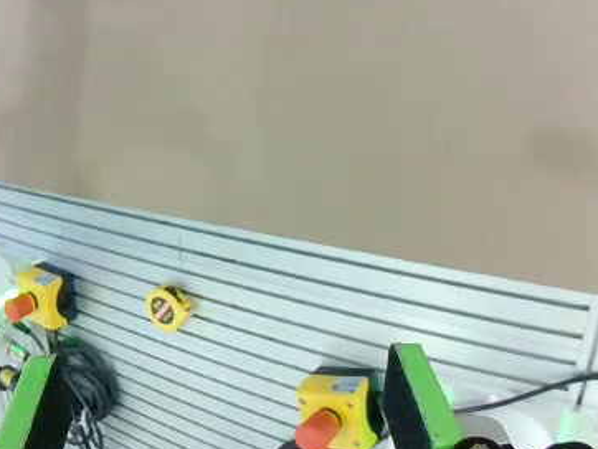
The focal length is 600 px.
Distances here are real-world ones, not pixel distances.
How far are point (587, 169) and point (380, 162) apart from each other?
146 mm

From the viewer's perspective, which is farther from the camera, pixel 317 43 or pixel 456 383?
pixel 456 383

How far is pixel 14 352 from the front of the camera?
2.980 feet

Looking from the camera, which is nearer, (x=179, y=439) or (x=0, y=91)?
(x=0, y=91)

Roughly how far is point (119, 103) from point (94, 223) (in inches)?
12.67

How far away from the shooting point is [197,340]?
77.1cm

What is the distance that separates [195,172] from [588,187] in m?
0.315

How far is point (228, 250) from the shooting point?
69.7cm

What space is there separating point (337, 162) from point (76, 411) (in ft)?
2.346

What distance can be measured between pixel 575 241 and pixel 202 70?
1.023 ft

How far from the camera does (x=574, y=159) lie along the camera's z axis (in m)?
0.360

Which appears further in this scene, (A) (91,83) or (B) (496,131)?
(A) (91,83)

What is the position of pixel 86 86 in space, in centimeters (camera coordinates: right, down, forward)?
(-20.0, -13.1, 53.4)

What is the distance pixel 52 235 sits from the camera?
855 millimetres

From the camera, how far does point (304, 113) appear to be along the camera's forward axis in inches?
17.34

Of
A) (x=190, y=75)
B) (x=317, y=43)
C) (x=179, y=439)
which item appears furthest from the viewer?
(x=179, y=439)

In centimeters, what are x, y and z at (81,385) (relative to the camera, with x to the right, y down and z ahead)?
(-34.1, 26.3, 89.3)

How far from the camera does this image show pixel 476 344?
1.911 feet

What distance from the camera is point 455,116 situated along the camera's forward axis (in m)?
0.389

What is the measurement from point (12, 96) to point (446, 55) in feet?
1.524

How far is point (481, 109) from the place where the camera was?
1.243ft

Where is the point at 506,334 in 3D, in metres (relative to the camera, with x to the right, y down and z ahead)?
(0.207, 0.109, 0.565)

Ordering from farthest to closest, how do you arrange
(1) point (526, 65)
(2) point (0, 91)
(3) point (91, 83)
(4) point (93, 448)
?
(4) point (93, 448) > (2) point (0, 91) > (3) point (91, 83) > (1) point (526, 65)
